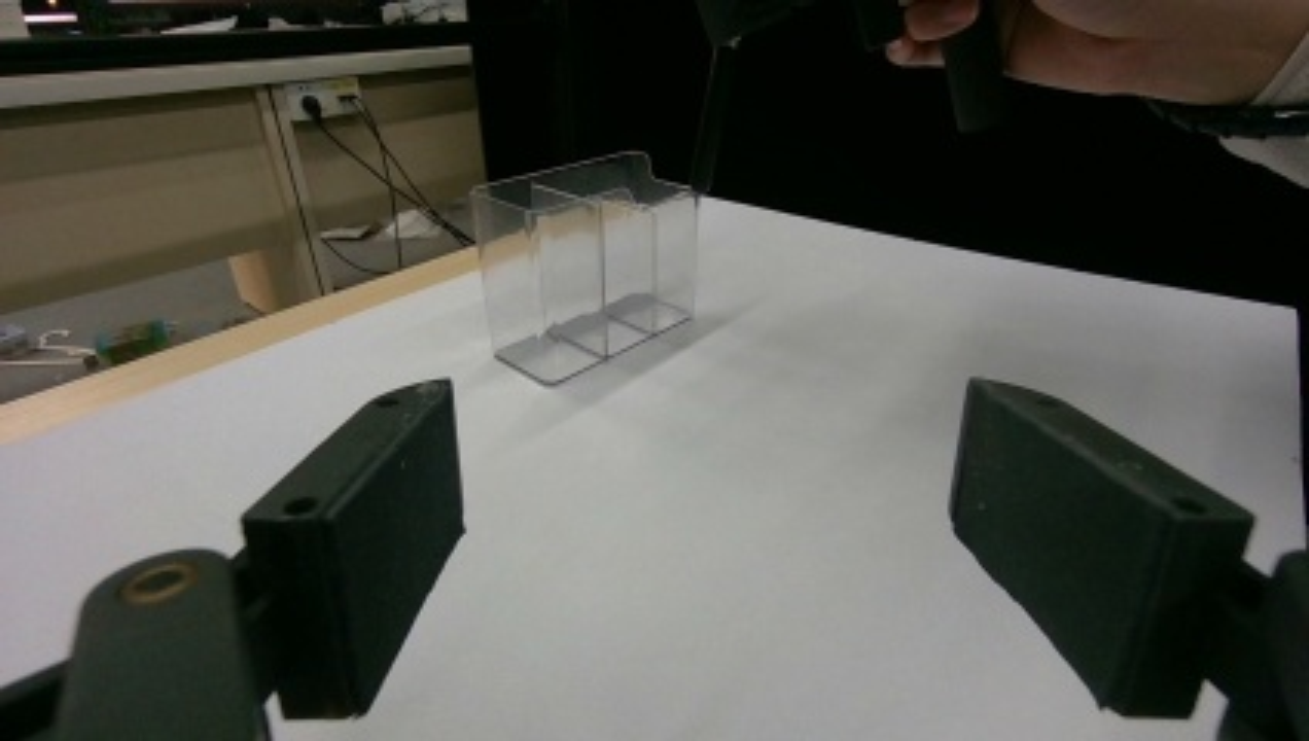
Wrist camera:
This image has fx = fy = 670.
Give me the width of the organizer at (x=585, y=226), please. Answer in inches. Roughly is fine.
5
